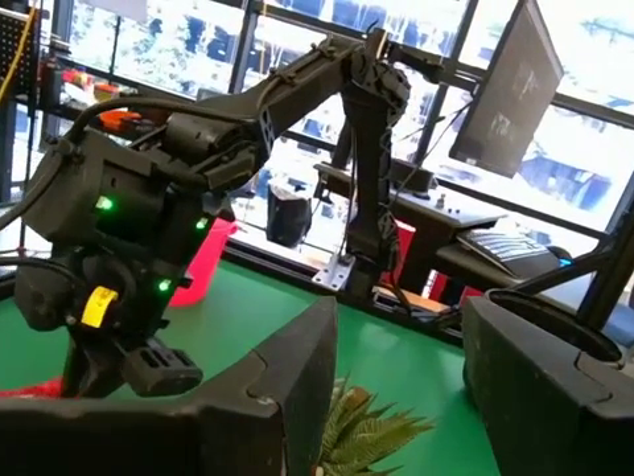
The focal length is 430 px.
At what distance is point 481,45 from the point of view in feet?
9.899

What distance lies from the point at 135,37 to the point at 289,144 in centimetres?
142.8

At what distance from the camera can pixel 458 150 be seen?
91.0cm

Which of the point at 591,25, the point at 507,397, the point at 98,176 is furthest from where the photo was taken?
the point at 591,25

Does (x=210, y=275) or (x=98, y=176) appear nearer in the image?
(x=98, y=176)

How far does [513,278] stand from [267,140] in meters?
0.771

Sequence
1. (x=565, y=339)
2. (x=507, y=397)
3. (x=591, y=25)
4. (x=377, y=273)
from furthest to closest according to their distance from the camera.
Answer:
1. (x=591, y=25)
2. (x=377, y=273)
3. (x=565, y=339)
4. (x=507, y=397)

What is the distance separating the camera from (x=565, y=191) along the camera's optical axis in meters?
3.170

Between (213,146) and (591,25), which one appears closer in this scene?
(213,146)

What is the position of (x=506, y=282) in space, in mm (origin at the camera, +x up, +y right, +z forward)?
(-99, 425, 927)

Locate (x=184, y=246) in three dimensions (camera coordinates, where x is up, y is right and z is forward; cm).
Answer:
(-0.7, -10.3, 34.3)

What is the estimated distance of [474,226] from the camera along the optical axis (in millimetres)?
1127

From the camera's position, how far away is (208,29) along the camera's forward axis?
3309 millimetres

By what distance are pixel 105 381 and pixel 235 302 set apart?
0.309m

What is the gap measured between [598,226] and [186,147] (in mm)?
3656

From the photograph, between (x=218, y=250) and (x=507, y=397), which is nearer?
(x=507, y=397)

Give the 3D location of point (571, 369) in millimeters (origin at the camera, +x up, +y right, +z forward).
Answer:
(-20, 39, 62)

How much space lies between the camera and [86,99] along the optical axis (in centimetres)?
233.9

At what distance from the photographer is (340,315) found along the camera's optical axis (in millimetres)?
686

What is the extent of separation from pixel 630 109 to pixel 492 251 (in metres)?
2.796

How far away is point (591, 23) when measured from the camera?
2793 millimetres

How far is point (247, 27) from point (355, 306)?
311.0 cm

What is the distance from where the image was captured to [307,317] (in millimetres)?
91
